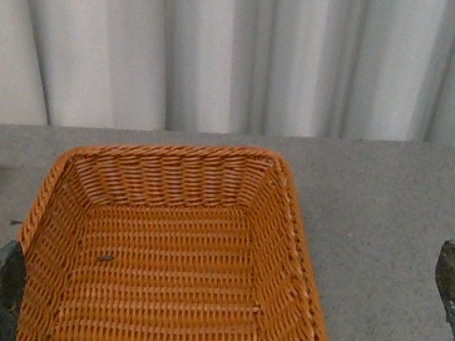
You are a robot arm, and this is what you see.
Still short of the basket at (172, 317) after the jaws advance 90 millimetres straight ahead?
Yes

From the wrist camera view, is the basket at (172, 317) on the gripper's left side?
Yes

